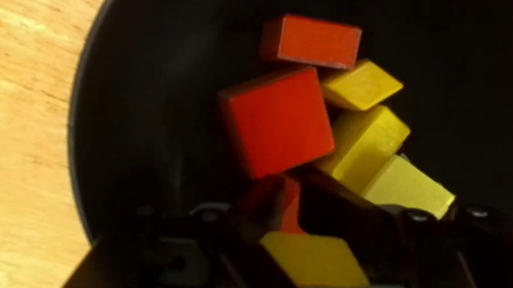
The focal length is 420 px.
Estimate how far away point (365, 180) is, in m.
0.171
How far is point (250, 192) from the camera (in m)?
0.151
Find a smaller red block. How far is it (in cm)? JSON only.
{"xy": [318, 43], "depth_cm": 15.9}
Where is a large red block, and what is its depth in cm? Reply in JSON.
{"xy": [278, 120], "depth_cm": 16.0}
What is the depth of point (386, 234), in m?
0.112
